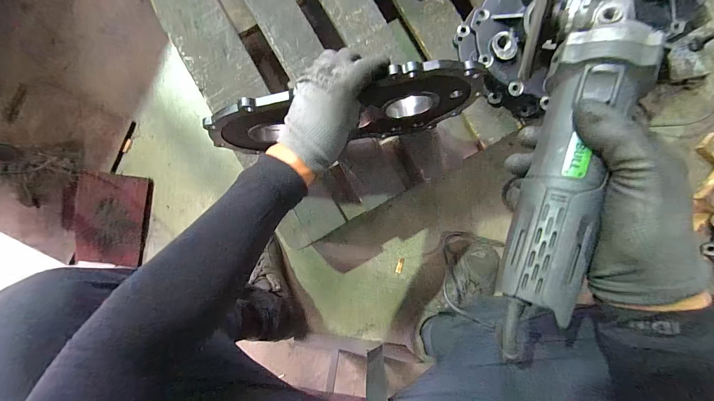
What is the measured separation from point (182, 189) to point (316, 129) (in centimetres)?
59.2

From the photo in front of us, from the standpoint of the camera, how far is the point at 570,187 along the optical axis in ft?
0.753

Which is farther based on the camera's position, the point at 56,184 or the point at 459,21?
the point at 56,184

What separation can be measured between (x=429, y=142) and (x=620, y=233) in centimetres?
40.6

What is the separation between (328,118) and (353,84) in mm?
44

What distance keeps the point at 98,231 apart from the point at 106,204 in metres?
0.074

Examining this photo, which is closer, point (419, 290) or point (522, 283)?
point (522, 283)

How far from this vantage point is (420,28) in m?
0.583

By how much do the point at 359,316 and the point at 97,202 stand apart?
0.680 m

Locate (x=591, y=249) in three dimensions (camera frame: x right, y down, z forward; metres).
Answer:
(0.175, 0.037, 0.230)

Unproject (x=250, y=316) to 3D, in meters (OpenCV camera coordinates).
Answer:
(-0.194, 0.212, 0.559)

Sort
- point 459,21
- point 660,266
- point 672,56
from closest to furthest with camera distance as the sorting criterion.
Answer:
1. point 660,266
2. point 459,21
3. point 672,56

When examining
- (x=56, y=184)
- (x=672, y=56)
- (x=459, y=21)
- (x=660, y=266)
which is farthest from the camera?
(x=56, y=184)

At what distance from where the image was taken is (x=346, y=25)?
0.596 metres

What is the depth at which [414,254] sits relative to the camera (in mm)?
725

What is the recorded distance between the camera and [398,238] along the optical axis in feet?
2.386

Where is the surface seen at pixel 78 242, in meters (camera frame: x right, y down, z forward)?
(-0.678, 0.103, 0.749)

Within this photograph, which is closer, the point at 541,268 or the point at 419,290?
the point at 541,268

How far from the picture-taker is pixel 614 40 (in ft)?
0.730

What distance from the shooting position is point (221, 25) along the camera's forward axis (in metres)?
0.605

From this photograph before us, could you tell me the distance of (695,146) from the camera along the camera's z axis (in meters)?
0.675

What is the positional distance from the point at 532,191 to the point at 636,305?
0.107 metres

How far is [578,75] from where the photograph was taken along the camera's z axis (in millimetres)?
237
